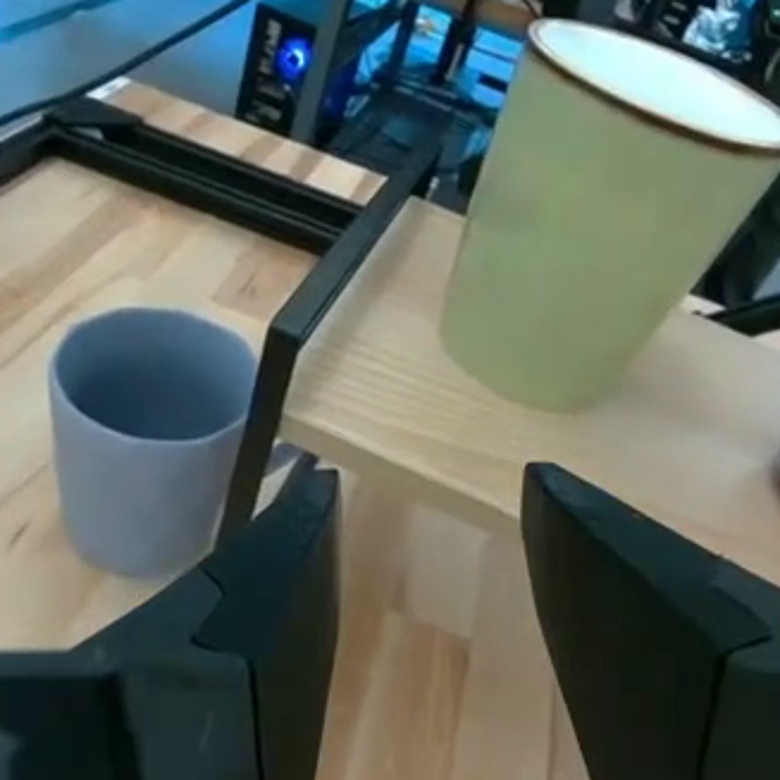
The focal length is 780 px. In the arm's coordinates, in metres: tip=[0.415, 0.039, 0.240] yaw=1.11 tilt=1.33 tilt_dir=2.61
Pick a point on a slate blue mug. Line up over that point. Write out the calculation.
Slate blue mug: pixel (151, 373)
Where the gripper would land: below the image
Error right in the image ≈ -0.066 m
Error up in the image ≈ 0.219 m
Image right, in the arm's axes = (cos(yaw), sin(yaw)) = (cos(1.11), sin(1.11)) = (0.445, 0.896)
Image up, in the arm's axes = (-sin(yaw), cos(yaw)) = (-0.896, 0.445)
Move = error right × image right + error up × image up = -0.066 × (0.445, 0.896) + 0.219 × (-0.896, 0.445) = (-0.226, 0.038) m
Goal = tip + move = (0.415, 0.039) + (-0.226, 0.038) = (0.189, 0.077) m
Length of the move = √((-0.226)² + 0.038²) = 0.229 m
Already lined up (within 0.02 m)? 0.229 ≥ 0.02, so no
